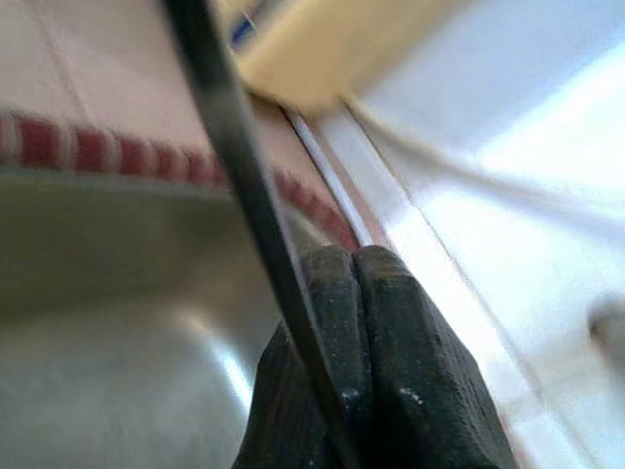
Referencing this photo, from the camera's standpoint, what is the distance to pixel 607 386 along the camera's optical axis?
0.318m

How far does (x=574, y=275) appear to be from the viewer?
32.5 centimetres

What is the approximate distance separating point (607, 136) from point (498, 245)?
0.366 feet

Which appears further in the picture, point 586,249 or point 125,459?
point 586,249

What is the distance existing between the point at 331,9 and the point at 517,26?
0.178m

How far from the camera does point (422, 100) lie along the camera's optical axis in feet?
1.219

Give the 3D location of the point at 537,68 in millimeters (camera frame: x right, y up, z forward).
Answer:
(179, 132, 335)

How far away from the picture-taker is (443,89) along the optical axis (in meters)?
0.364

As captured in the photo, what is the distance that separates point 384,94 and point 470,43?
0.268 ft

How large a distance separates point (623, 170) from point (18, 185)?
1.229 feet

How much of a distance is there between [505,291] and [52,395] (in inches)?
13.14

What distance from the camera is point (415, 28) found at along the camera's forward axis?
360 mm

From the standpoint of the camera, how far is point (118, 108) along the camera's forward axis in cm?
19.1

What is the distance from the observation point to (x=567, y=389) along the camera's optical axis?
1.080 ft

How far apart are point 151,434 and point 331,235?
187mm

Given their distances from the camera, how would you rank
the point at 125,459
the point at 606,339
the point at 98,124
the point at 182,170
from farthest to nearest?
the point at 606,339, the point at 125,459, the point at 182,170, the point at 98,124

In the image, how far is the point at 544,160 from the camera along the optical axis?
0.333m

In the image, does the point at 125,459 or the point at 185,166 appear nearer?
the point at 185,166

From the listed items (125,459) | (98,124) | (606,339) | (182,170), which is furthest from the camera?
(606,339)

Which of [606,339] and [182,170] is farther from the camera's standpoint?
[606,339]

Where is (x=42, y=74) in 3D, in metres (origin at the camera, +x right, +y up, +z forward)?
(-0.107, 0.063, 0.164)

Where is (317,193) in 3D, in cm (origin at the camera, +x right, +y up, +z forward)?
(0.4, 3.3, 33.5)

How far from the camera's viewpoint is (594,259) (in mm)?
319
